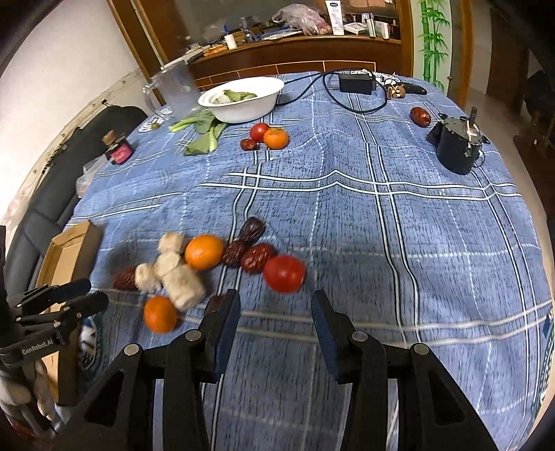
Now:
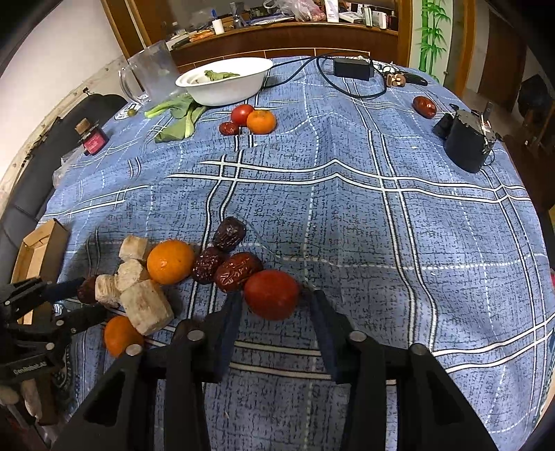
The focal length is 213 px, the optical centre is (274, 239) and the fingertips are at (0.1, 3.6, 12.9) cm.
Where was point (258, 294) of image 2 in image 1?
[274, 271]
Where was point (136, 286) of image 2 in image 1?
[177, 269]
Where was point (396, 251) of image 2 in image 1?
[385, 242]
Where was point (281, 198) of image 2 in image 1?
[293, 202]
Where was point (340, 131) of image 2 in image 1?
[340, 146]
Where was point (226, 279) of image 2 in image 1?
[249, 263]
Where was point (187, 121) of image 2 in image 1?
[210, 136]
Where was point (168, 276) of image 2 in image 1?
[203, 262]
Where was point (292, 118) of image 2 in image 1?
[302, 134]
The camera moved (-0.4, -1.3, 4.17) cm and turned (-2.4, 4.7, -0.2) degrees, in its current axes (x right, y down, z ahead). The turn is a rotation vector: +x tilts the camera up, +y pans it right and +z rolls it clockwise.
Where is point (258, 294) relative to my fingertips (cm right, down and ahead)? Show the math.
In image 1: (274, 271)
Lens distortion: small
With the camera's turn undone = (274, 271) rotated by (2.4, -4.7, 0.2) degrees = (256, 262)
Shift in y = 262 − 294 = -32 px
Pixels from centre = 262 − 239 = 23 px
Depth = (focal length × move down − pixels from centre × move ahead) ÷ shift = (213 × (-1.3) − 23 × 4.17) ÷ (-32) = (-276.9 − 95.91) ÷ (-32) = -372.81 ÷ (-32) = 11.7 cm
Right of the camera = (x − centre x) × depth ÷ focal length = (258 − 274) × 11.7 ÷ 213 = -0.9 cm
Down from the camera = (y − centre y) × depth ÷ focal length = (294 − 239) × 11.7 ÷ 213 = 3.0 cm
From the fingertips = (right, down, depth) − fingertips = (-0.9, 3.0, 11.7) − (0.1, 3.6, 12.9) = (-1.0, -0.6, -1.2) cm
Between the fingers? yes
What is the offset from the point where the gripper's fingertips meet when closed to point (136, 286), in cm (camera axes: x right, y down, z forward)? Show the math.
In image 1: (177, 269)
Lens distortion: too large to triangulate
Depth by eye ≈ 11.4 cm
Right of the camera ≈ -8.8 cm
Down from the camera ≈ 3.1 cm
From the fingertips = (right, down, depth) − fingertips = (-8.8, 3.1, 11.4) − (0.1, 3.6, 12.9) = (-8.9, -0.5, -1.5) cm
Between the fingers? no
